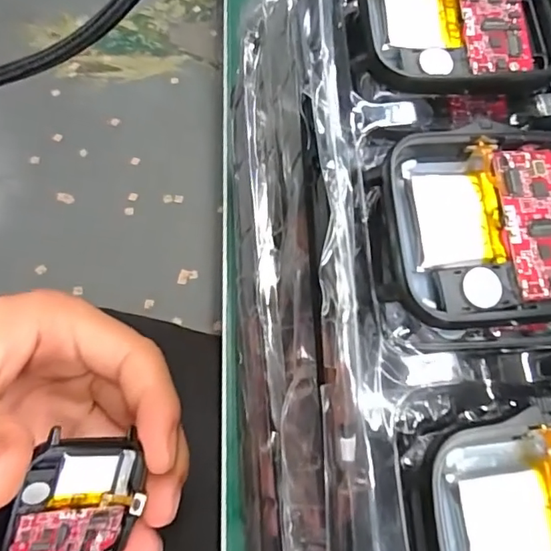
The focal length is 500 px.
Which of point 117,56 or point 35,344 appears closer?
point 35,344

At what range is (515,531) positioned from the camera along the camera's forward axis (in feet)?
0.263

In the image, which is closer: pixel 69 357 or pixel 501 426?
pixel 501 426

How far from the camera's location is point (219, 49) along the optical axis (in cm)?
105.9

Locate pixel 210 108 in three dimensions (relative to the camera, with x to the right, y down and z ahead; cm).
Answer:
(-12.7, -34.5, 101.3)

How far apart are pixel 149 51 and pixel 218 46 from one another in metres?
0.143

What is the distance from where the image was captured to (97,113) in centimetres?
106.2

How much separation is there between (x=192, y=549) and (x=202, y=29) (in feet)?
3.571

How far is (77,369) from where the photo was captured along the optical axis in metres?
0.213

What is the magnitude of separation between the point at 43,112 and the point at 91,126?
103 millimetres

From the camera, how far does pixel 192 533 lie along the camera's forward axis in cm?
27.4

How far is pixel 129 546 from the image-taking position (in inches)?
7.55

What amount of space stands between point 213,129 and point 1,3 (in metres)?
0.581

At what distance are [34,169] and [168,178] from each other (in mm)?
270

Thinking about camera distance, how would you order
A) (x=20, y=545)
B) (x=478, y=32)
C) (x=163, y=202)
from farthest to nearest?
(x=163, y=202) > (x=20, y=545) > (x=478, y=32)

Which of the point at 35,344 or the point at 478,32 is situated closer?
the point at 478,32

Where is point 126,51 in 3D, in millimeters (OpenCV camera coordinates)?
(-312, -488, 1081)

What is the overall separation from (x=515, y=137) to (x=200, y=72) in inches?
41.89

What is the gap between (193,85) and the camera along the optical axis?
3.435ft

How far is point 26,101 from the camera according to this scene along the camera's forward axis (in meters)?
1.082

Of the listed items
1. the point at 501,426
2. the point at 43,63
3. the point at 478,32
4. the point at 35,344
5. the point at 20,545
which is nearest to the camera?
the point at 501,426

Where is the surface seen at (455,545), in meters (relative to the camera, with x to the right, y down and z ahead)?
(0.029, 0.042, 0.083)

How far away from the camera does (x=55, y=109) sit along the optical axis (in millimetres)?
1070
